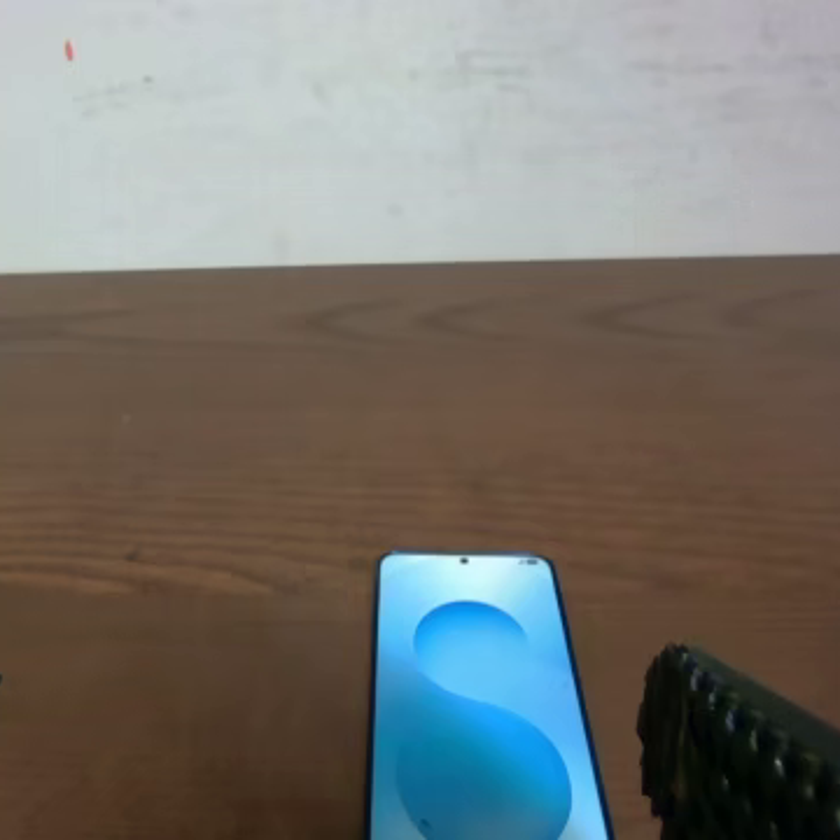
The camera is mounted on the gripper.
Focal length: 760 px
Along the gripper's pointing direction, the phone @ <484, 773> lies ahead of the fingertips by 3.9in.
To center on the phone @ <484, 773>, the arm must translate right.
